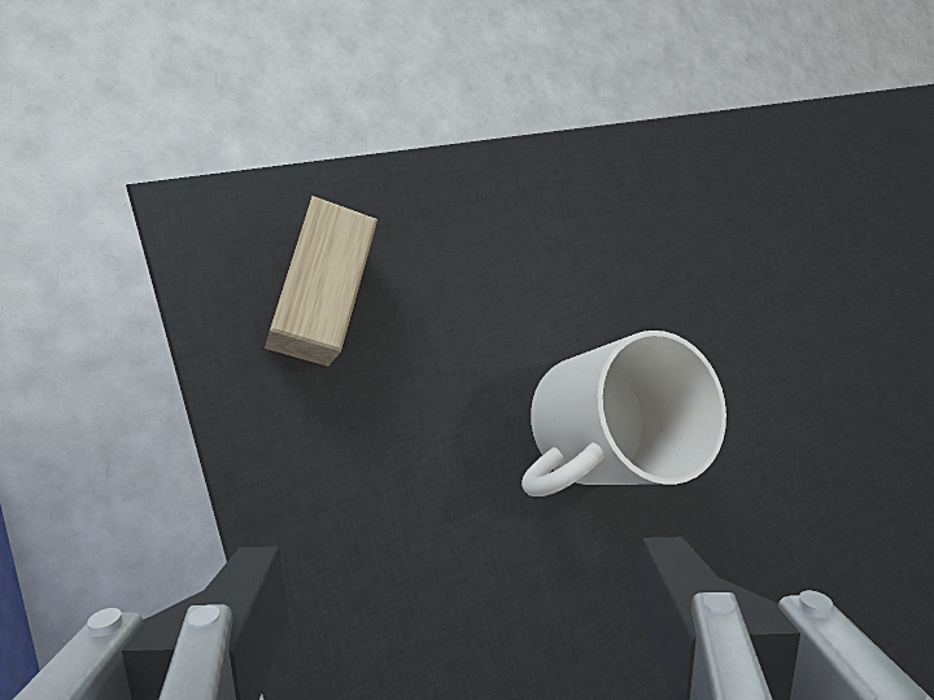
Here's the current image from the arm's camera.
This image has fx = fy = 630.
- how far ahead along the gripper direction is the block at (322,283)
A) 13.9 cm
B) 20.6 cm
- B
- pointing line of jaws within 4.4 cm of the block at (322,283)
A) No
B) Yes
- A
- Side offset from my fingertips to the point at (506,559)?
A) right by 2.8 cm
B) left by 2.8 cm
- A
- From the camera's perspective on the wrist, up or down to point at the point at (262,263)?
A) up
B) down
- A
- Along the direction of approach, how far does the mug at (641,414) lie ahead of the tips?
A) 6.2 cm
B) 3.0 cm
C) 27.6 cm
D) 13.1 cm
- C
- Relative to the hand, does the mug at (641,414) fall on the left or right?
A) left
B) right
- B
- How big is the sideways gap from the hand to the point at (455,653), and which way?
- Left by 0.2 cm
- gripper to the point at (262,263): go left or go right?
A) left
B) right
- A
